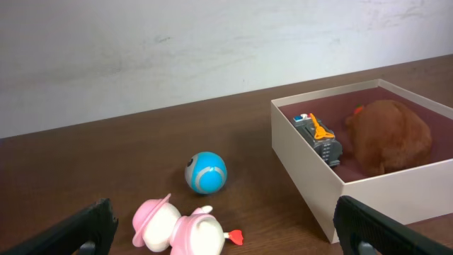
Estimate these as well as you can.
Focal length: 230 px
Which of the brown plush at (389, 133) or the blue ball is nearest the gripper's fingertips?

Closest is the blue ball.

